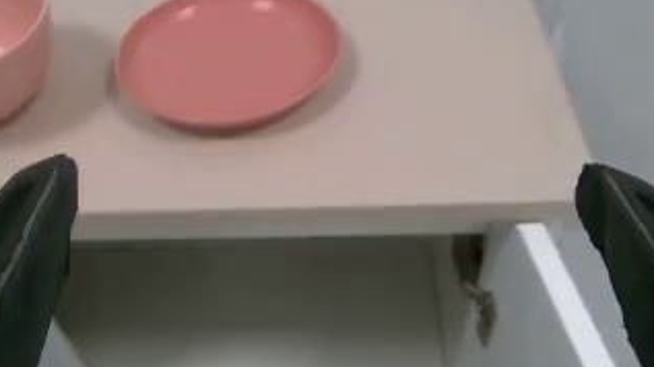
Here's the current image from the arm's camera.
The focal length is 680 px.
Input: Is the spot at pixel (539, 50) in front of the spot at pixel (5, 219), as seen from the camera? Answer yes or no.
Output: No
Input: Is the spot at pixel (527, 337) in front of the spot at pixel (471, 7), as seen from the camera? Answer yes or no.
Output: Yes
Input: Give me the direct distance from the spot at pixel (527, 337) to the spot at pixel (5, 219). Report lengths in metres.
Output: 0.448 m
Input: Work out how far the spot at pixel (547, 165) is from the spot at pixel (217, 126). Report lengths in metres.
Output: 0.231 m
